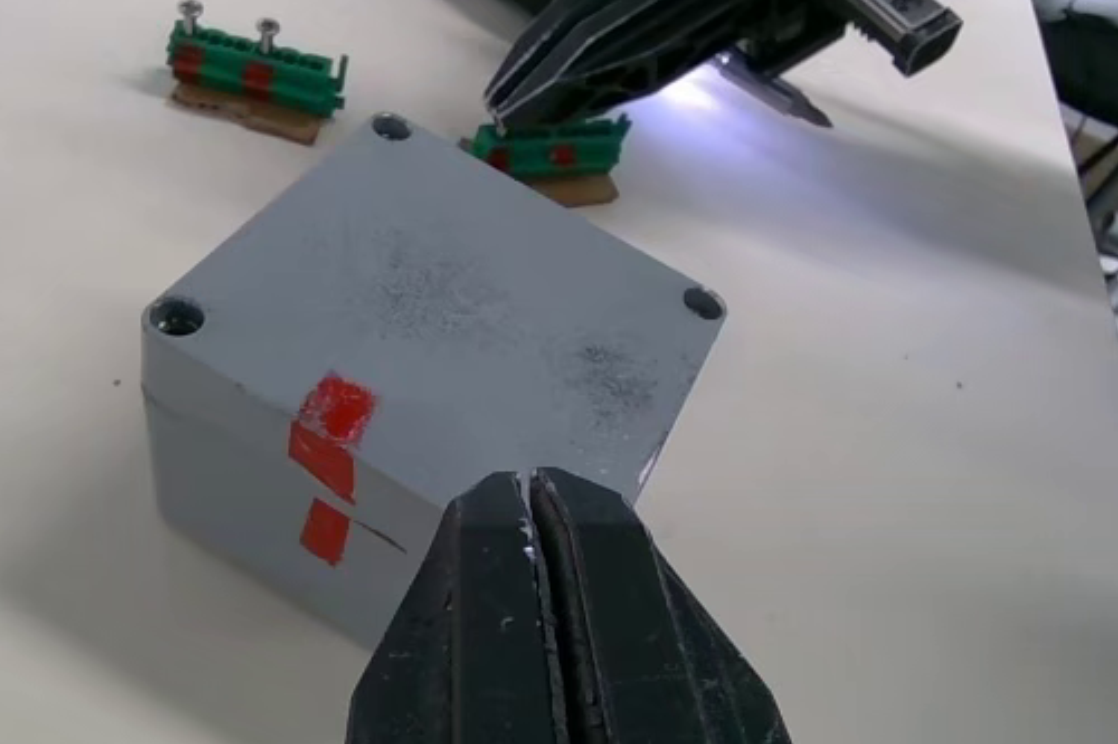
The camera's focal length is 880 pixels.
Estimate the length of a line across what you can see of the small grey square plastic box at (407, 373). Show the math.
Real size: about 8.6 cm
Edges: (283, 591), (517, 184)
Size in pixels = sqrt((517 - 283)^2 + (591 - 184)^2) = 469 px
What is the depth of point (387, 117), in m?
0.164
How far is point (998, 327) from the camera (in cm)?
28.3
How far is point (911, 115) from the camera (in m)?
0.354
